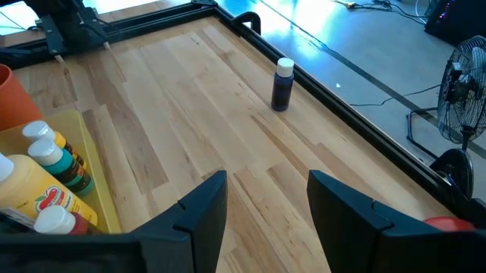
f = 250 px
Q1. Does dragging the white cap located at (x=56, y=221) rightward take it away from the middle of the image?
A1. no

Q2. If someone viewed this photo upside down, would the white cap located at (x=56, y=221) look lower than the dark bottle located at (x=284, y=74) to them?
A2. no

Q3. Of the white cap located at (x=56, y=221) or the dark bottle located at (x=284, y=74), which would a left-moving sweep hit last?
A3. the white cap

